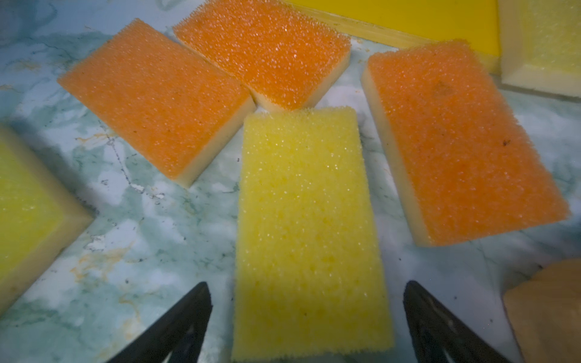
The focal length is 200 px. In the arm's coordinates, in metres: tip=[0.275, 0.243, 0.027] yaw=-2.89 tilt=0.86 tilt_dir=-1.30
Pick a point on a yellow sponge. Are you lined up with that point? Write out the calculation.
Yellow sponge: at (311, 294)
Going straight down, the gripper lands at: (300, 294)
Error right in the image ≈ 0.005 m
Error up in the image ≈ 0.000 m
Image right, in the arm's axes = (cos(yaw), sin(yaw)) = (cos(-2.89), sin(-2.89)) = (-0.969, -0.249)
Image up, in the arm's axes = (-sin(yaw), cos(yaw)) = (0.249, -0.969)
Move = error right × image right + error up × image up = 0.005 × (-0.969, -0.249) + 0.000 × (0.249, -0.969) = (-0.005, -0.001) m
Target = tip + move = (0.275, 0.243) + (-0.005, -0.001) = (0.270, 0.242) m
Length of the move = √((-0.005)² + (-0.001)²) = 0.005 m
Lined up (within 0.02 m)? 0.005 < 0.02, so yes
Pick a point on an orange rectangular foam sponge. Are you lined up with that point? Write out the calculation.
Orange rectangular foam sponge: at (475, 183)
Going straight down, the gripper lands at: (300, 294)
Error right in the image ≈ 0.092 m
Error up in the image ≈ 0.050 m
Image right, in the arm's axes = (cos(yaw), sin(yaw)) = (cos(-2.89), sin(-2.89)) = (-0.969, -0.249)
Image up, in the arm's axes = (-sin(yaw), cos(yaw)) = (0.249, -0.969)
Move = error right × image right + error up × image up = 0.092 × (-0.969, -0.249) + 0.050 × (0.249, -0.969) = (-0.077, -0.071) m
Target = tip + move = (0.275, 0.243) + (-0.077, -0.071) = (0.198, 0.172) m
Length of the move = √((-0.077)² + (-0.071)²) = 0.105 m
Lined up (within 0.02 m)? 0.105 ≥ 0.02, so no
